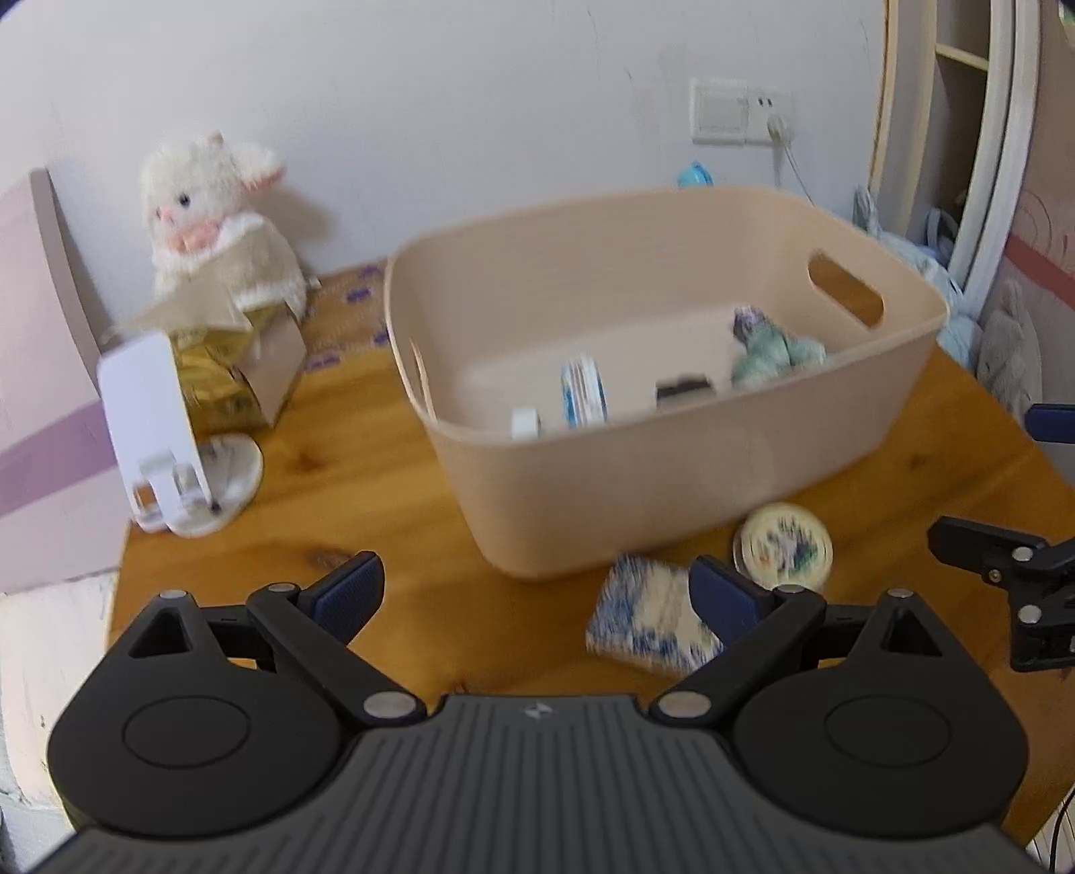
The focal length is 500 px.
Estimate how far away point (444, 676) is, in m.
0.222
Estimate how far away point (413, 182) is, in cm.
50.4
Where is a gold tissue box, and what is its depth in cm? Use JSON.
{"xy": [230, 376], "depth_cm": 32.2}
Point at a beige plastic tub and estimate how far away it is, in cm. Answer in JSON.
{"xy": [670, 472], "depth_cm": 19.5}
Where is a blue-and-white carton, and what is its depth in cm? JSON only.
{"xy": [583, 392], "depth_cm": 28.5}
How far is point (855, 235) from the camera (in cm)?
27.3
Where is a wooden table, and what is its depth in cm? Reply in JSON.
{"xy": [377, 496], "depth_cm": 30.3}
